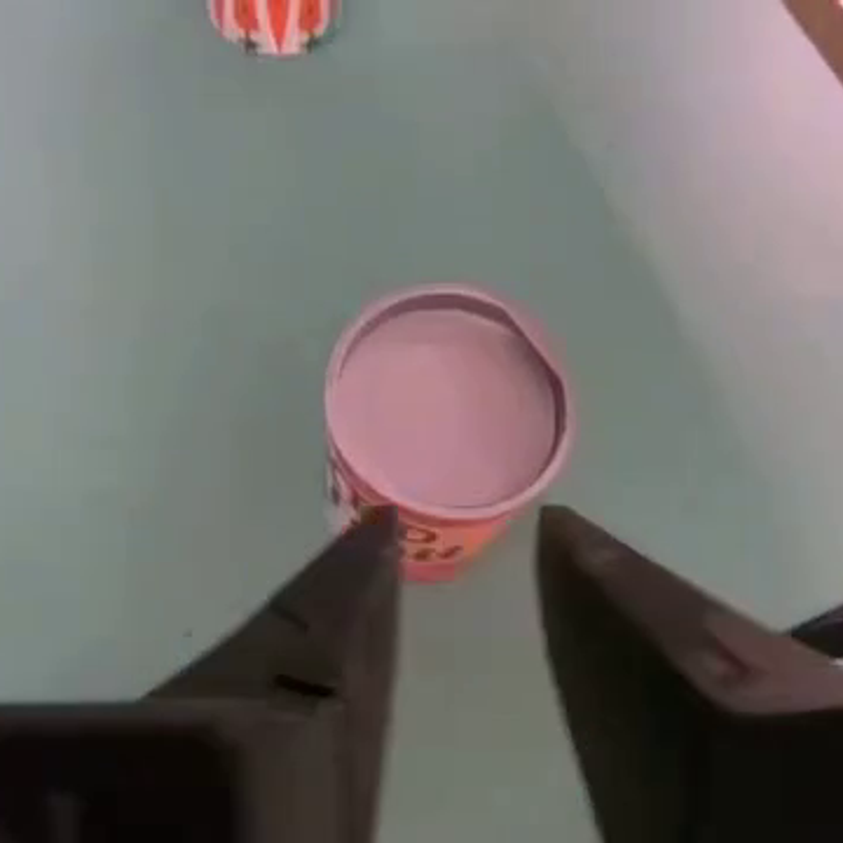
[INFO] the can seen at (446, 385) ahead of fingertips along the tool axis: 9.3 cm
